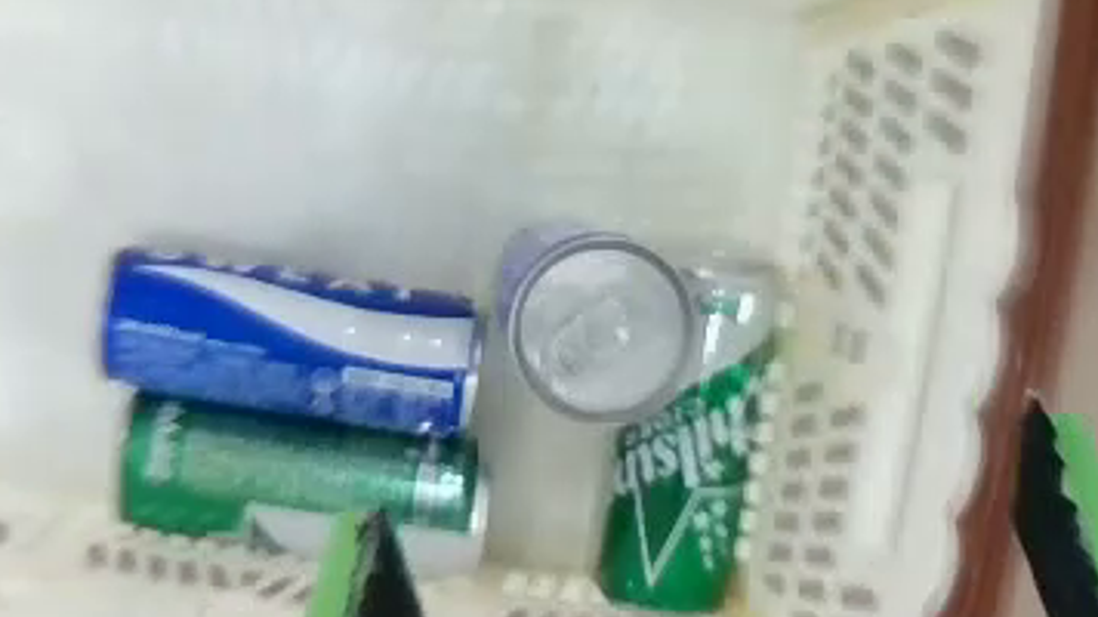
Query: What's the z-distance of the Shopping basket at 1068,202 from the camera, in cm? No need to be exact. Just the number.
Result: 24
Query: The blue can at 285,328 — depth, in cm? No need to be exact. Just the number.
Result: 36
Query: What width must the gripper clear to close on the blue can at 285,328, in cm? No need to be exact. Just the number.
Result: 5
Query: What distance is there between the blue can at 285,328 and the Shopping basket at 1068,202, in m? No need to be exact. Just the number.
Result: 0.25
